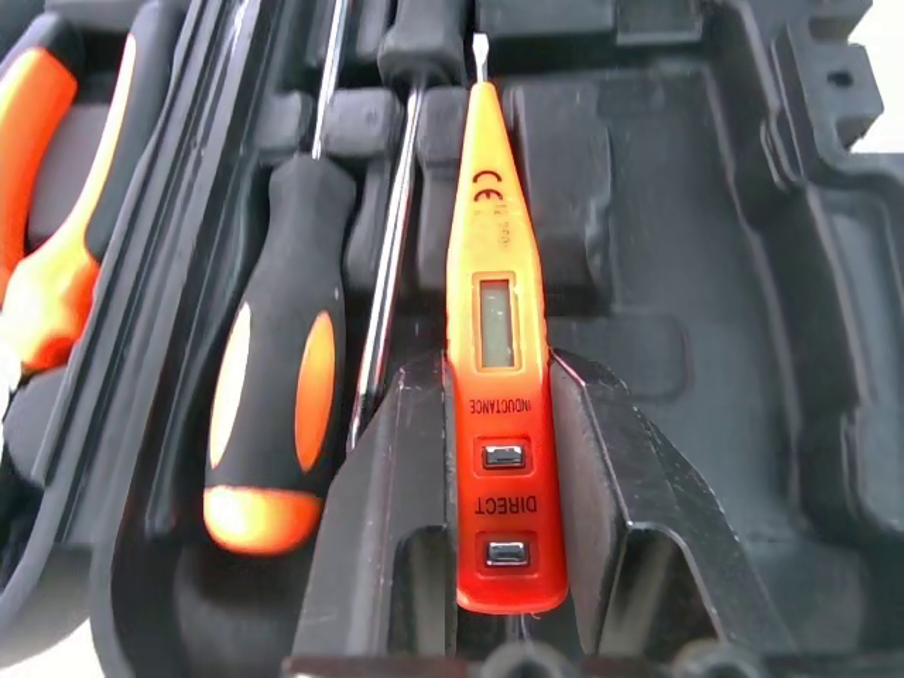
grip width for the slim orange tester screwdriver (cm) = 1.6
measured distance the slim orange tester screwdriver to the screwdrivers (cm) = 4.6
